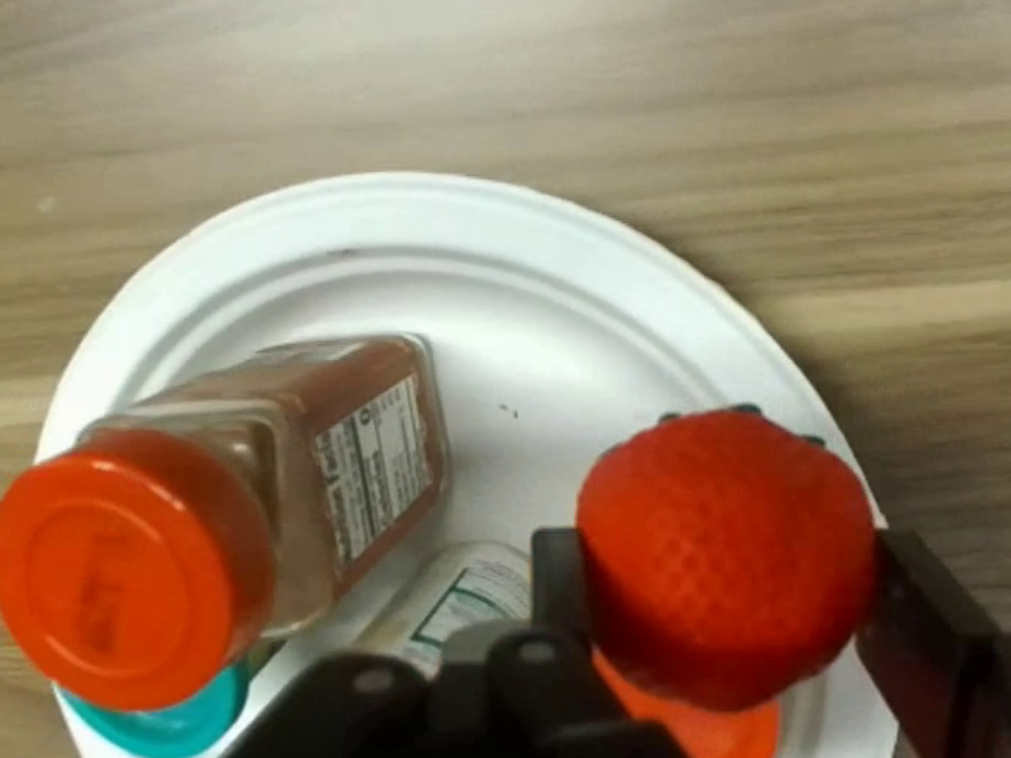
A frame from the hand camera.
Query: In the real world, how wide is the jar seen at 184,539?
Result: about 5.0 centimeters
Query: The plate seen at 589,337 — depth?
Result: about 23.9 centimeters
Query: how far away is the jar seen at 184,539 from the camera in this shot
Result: about 16.2 centimeters
